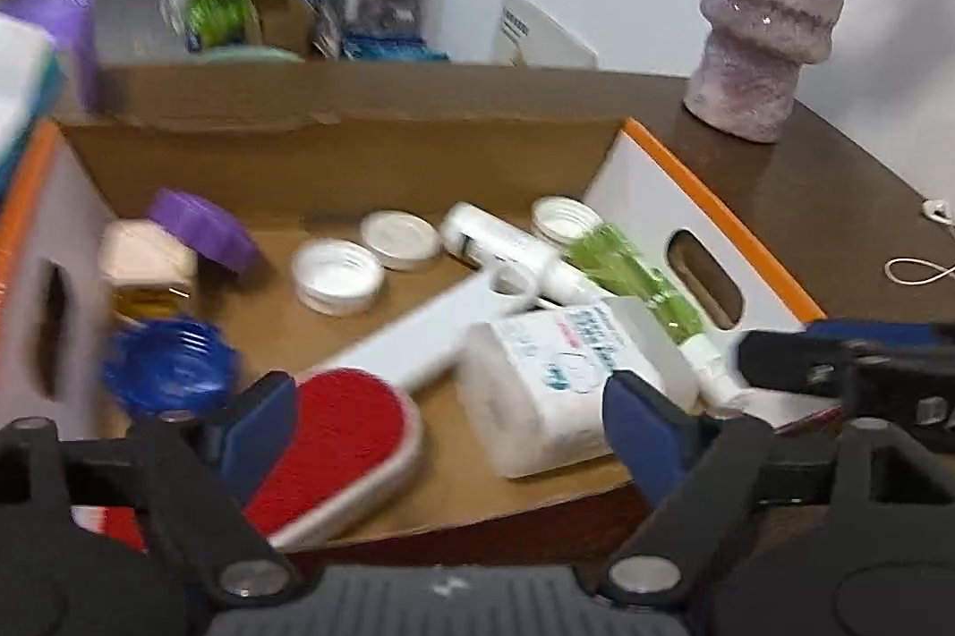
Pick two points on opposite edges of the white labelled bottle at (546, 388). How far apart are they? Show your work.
Actual size ≈ 9.3 cm
Endpoints: (466, 413), (679, 348)
Size in the image = √((679 − 466)² + (413 − 348)²) = 223 px
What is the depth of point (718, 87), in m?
0.588
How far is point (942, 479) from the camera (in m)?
0.069
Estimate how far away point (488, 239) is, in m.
0.342
